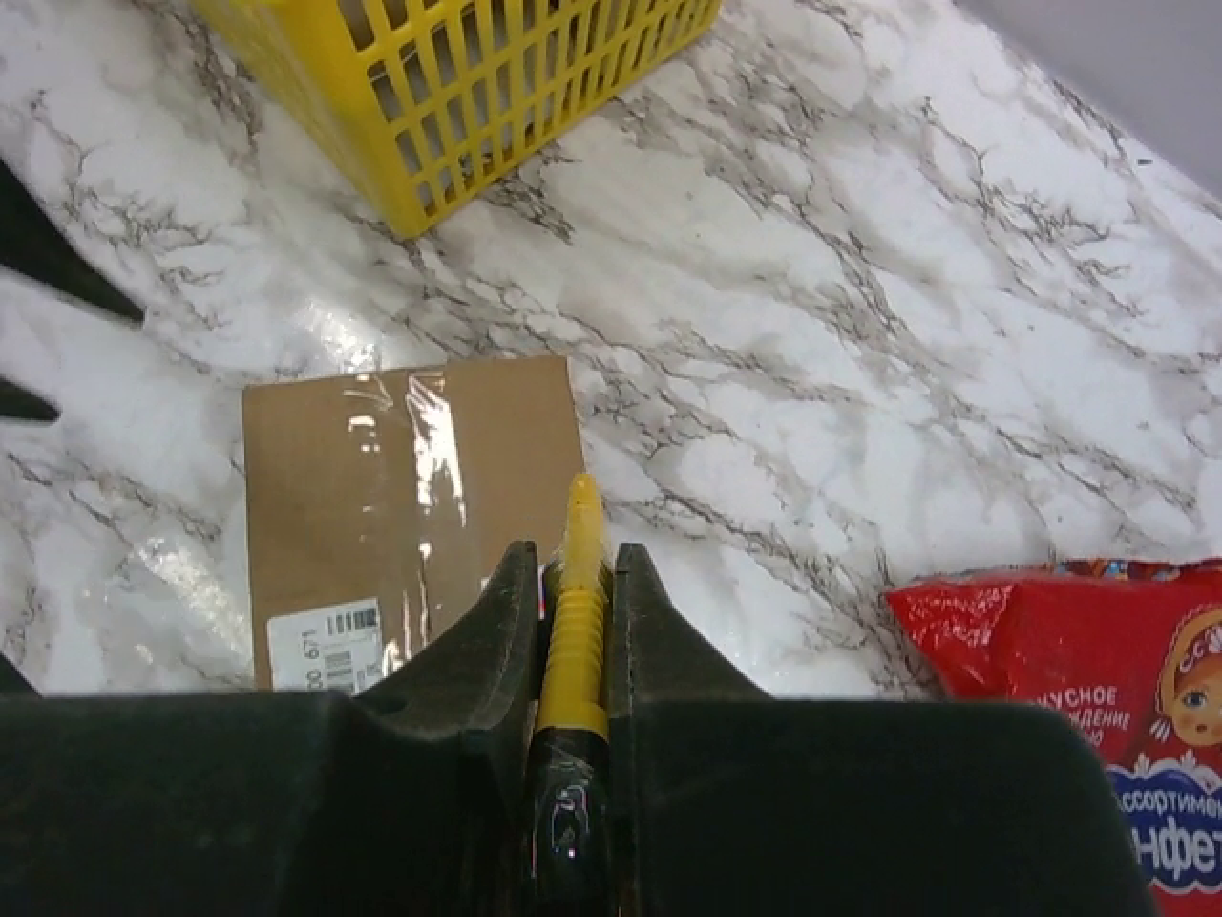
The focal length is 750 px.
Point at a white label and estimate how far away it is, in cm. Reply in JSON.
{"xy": [325, 648], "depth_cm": 30.5}
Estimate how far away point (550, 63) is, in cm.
38.6
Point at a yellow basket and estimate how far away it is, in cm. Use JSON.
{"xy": [426, 96], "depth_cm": 33.5}
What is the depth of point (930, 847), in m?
0.030
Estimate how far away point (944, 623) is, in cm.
36.8
